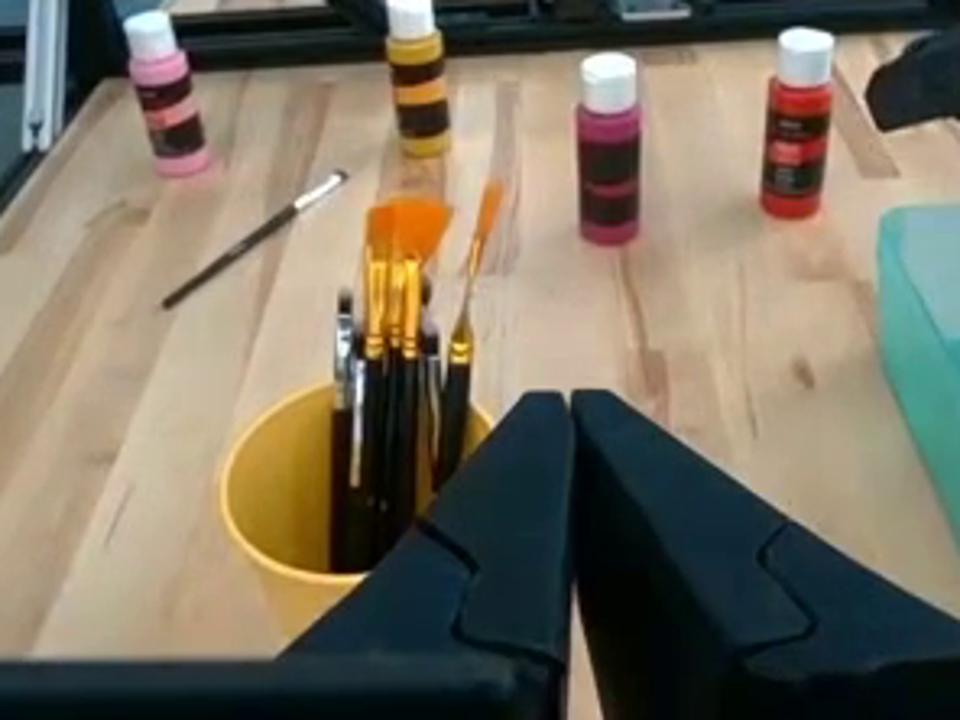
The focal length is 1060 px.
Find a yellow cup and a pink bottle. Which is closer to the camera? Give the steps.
Yellow cup: at (274, 478), depth ≈ 32.1 cm
Pink bottle: at (157, 66), depth ≈ 62.0 cm
Compare the depths: 32.1 < 62.0
Answer: yellow cup
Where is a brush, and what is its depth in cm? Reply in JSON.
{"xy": [497, 189], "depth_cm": 61.5}
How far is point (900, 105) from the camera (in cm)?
34.2
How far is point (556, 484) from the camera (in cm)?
8.2
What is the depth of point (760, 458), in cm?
42.9
